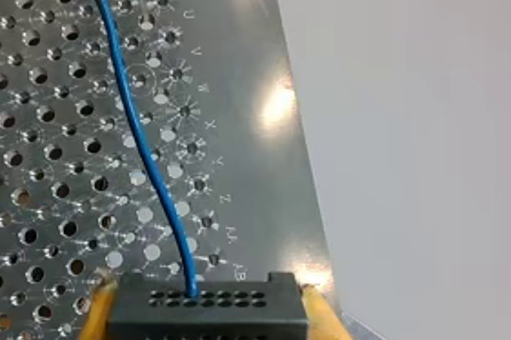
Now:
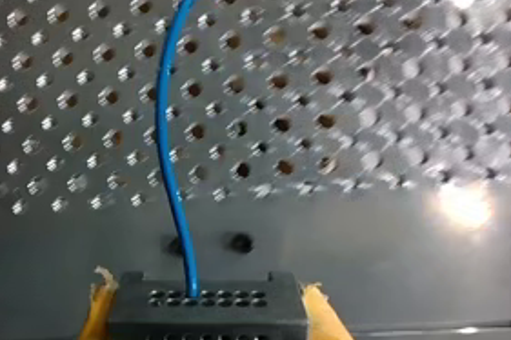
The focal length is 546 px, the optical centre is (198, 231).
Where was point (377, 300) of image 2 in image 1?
out of view
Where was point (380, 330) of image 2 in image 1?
out of view
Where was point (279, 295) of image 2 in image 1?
on the gripper
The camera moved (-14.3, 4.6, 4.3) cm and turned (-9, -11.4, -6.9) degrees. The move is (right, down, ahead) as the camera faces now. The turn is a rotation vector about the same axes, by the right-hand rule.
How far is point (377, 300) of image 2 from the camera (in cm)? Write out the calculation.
In image 1: out of view, so can't triangulate
Depth by eye ~ 25.6 cm
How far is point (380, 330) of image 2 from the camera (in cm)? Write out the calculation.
In image 1: out of view, so can't triangulate
Depth by eye ~ 25.8 cm
